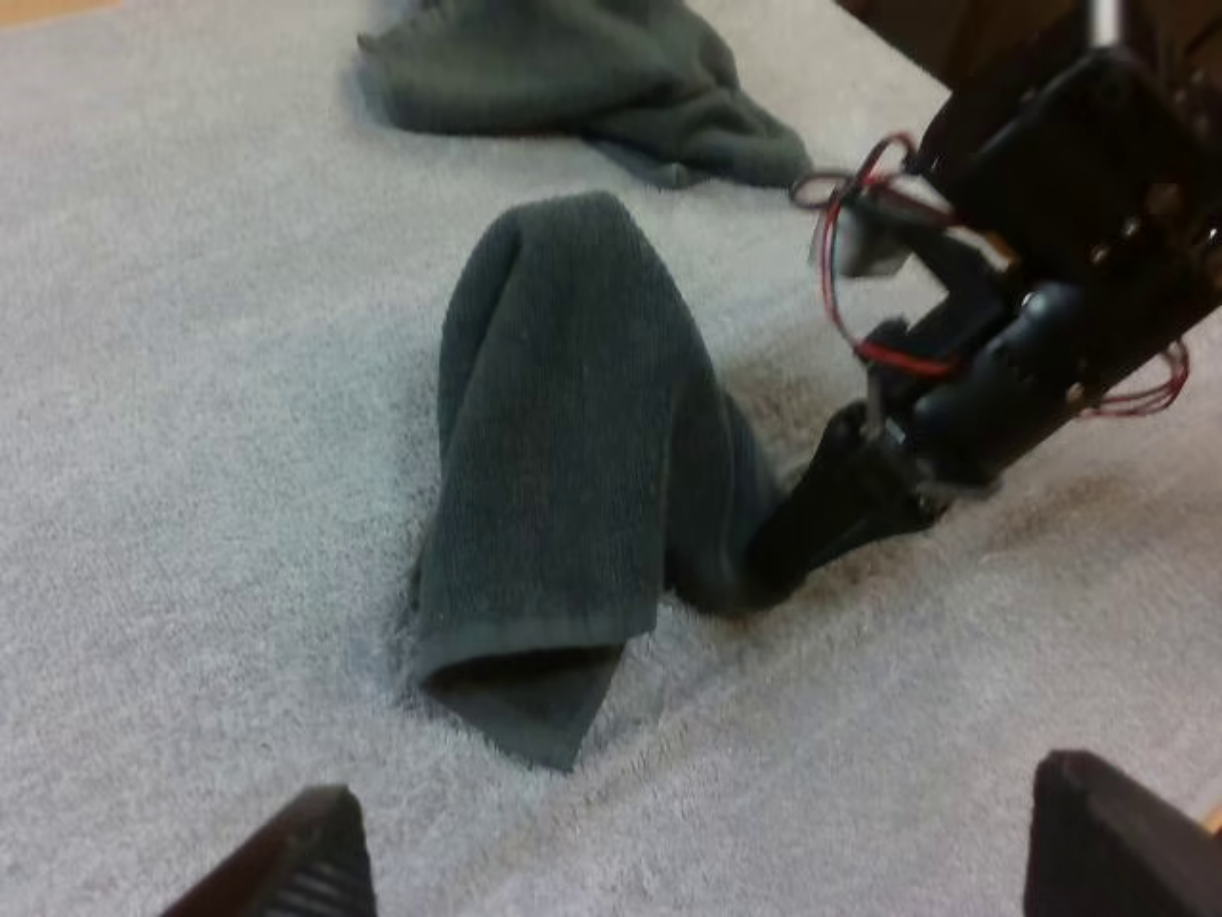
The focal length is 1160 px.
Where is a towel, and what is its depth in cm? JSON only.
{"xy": [608, 478], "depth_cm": 39.3}
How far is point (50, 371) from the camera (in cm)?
46.6
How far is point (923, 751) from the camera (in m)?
0.440
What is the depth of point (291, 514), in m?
0.448
